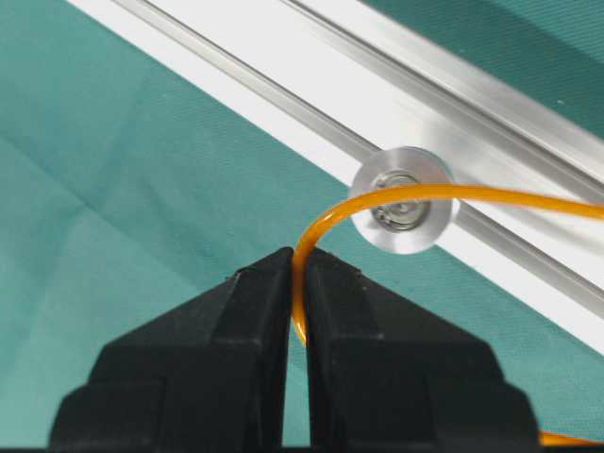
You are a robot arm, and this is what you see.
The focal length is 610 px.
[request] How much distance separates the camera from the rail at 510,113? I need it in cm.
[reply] 21.6 centimetres
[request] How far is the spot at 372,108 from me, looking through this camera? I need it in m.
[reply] 0.231 metres
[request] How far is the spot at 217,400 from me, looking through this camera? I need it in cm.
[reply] 7.0 centimetres
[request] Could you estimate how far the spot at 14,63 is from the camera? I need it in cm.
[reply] 32.7 centimetres
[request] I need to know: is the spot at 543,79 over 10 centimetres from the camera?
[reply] yes
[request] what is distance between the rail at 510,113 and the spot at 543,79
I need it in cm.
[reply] 2.5 centimetres
